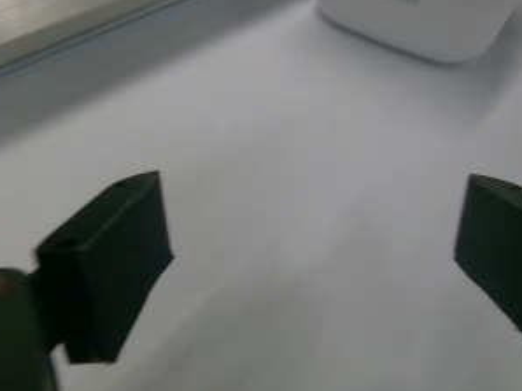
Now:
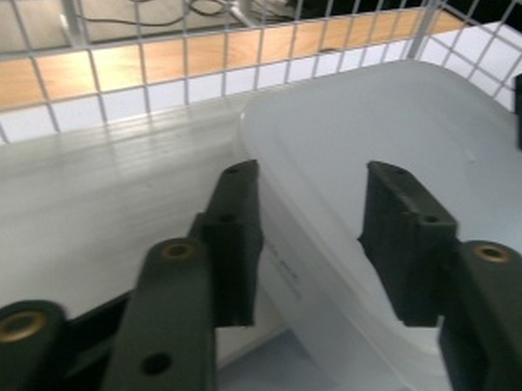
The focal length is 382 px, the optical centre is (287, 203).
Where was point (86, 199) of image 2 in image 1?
out of view
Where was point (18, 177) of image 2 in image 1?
out of view
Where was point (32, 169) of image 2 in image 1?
out of view
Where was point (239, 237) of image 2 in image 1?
on the gripper
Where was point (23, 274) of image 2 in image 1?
out of view
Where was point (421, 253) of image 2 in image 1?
on the gripper
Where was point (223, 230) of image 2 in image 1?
on the gripper
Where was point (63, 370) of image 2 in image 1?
on the gripper
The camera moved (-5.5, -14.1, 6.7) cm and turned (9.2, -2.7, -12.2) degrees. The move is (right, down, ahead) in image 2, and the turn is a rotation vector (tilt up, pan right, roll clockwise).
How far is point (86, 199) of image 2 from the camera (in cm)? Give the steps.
Match in image 1: out of view, so can't triangulate
Depth by eye ≈ 18.3 cm
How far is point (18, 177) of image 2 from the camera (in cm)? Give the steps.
Match in image 1: out of view, so can't triangulate
Depth by eye ≈ 18.6 cm
